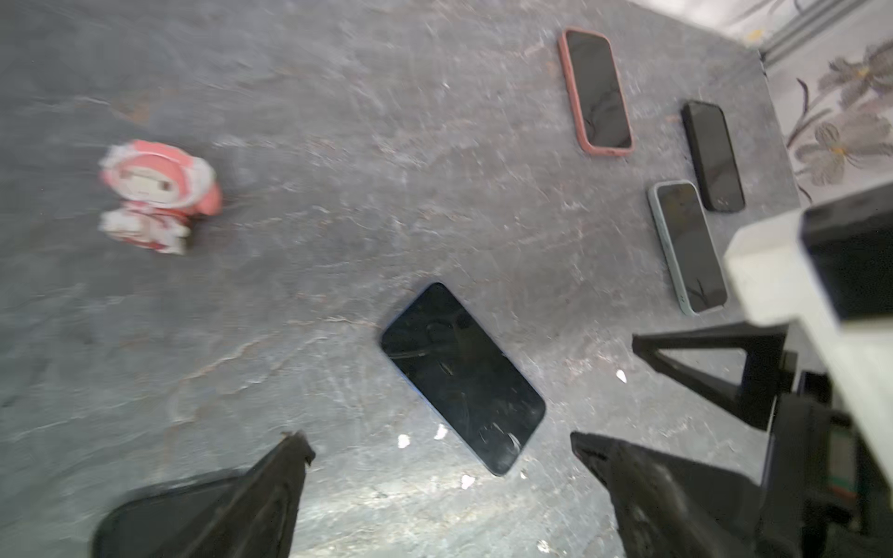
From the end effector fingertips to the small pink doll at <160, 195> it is 8.6 inches.
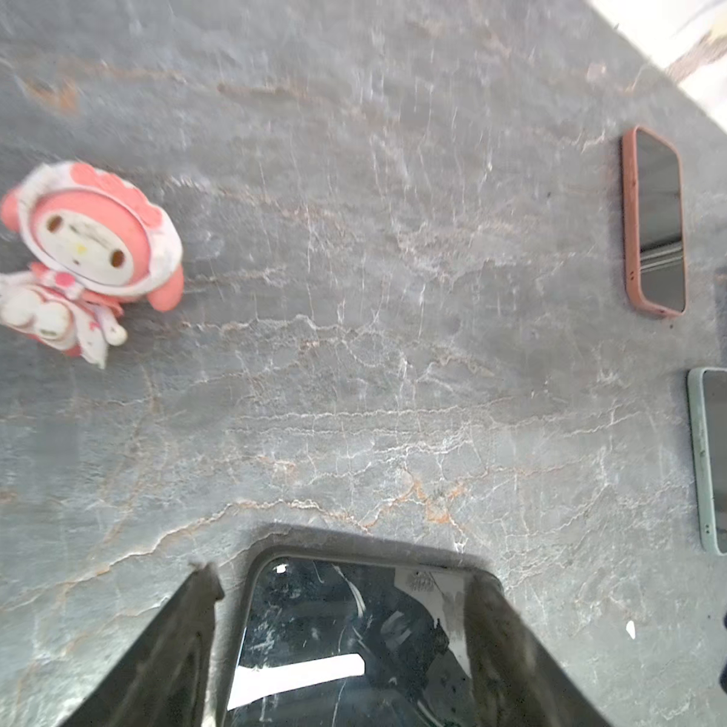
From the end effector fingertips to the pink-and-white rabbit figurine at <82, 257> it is 4.8 inches.
